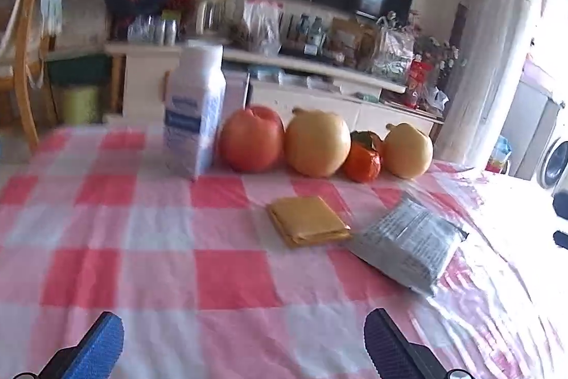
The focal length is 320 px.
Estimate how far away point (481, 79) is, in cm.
125.1
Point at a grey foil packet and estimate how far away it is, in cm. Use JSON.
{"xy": [411, 238], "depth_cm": 26.3}
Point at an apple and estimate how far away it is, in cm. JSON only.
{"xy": [252, 139], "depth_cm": 31.4}
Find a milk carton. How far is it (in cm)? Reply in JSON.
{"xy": [195, 108], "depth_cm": 27.2}
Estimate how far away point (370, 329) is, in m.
0.10
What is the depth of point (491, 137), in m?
1.42
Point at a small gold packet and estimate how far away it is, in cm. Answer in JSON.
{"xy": [307, 220], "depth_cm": 27.0}
